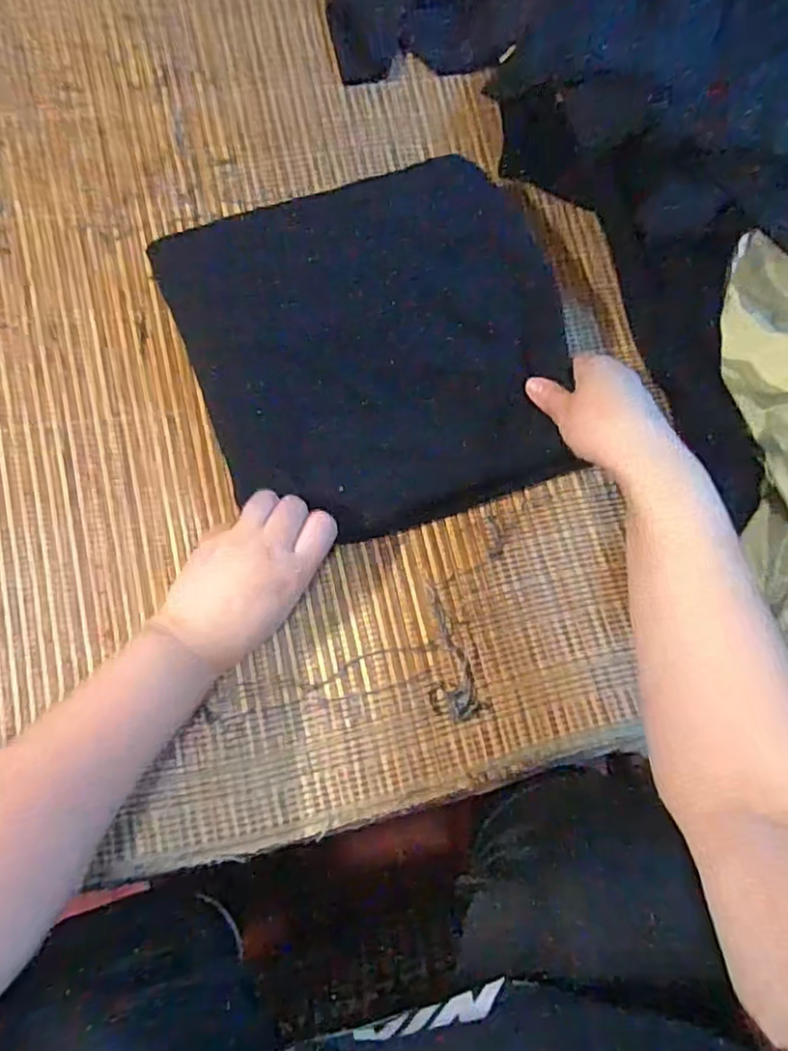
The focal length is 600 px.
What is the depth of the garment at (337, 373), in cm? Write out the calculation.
Opposite edges: (205, 406), (561, 300)
Physical span ≈ 26.3 cm
Span in pixels = √((561 - 205)² + (406 - 300)²) = 371 px
Depth = focal length × physical span / span in pixels = 600 × 26.3 / 371 = 42.5 cm
